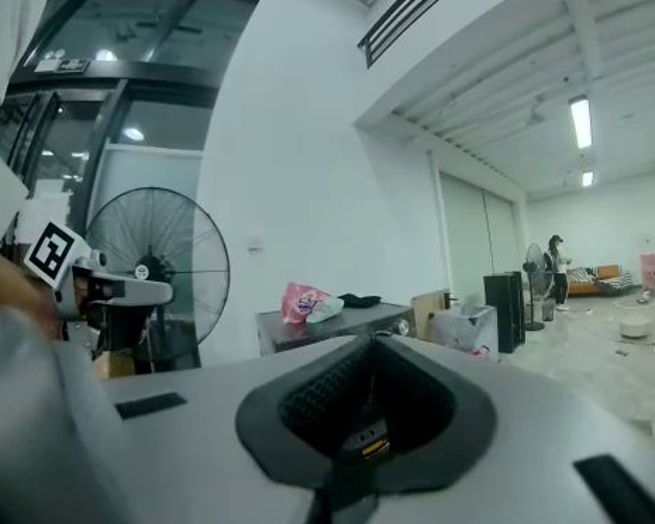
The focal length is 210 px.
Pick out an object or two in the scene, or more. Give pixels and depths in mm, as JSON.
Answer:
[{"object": "machine", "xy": [326, 323], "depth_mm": 834}]

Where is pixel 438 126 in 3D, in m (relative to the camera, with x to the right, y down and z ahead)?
(1.295, -1.636, 2.002)

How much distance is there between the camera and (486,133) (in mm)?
1947

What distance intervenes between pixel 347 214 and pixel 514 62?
79.91 inches

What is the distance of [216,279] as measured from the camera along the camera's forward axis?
1125mm

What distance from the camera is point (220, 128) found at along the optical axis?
129.7 cm

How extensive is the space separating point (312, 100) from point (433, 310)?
2366 millimetres

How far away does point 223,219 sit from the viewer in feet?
4.355

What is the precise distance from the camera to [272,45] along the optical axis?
1.410 metres

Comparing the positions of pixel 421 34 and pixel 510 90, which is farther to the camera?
pixel 510 90

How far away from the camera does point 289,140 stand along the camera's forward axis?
1.510m

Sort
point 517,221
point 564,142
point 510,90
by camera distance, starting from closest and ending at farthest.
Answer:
point 510,90, point 564,142, point 517,221

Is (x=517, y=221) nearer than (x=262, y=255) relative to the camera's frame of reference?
No

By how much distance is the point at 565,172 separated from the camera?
8.164 ft

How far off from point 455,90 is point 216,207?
2302 mm

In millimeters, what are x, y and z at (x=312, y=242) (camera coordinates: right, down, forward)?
(-115, -136, 1574)

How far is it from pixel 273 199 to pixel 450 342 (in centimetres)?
195.3

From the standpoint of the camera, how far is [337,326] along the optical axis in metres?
0.779
